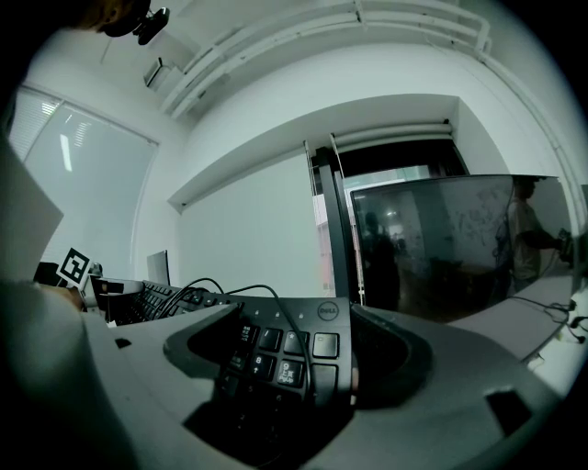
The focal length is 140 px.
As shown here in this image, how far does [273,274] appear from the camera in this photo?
24.64 inches

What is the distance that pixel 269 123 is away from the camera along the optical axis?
581 millimetres

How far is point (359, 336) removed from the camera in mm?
80

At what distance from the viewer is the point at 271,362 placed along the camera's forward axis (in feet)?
0.246

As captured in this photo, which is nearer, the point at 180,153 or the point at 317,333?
the point at 317,333

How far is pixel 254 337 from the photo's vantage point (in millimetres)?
90

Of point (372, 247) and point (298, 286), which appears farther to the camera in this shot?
point (298, 286)

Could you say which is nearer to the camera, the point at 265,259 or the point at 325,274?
the point at 325,274

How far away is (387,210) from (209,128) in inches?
57.97

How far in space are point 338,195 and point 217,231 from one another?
0.755 metres

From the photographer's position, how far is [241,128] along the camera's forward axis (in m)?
0.680

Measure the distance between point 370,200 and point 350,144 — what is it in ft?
2.139

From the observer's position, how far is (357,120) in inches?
20.08

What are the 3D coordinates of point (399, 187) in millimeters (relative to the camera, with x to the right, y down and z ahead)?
(128, -61, 138)

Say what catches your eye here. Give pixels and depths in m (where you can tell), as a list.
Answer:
- cable (286, 313)
- keyboard (286, 359): 0.075 m

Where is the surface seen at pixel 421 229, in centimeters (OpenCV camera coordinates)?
(14.8, -0.9, 12.7)

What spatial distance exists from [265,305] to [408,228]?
172 millimetres

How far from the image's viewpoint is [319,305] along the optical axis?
98 mm
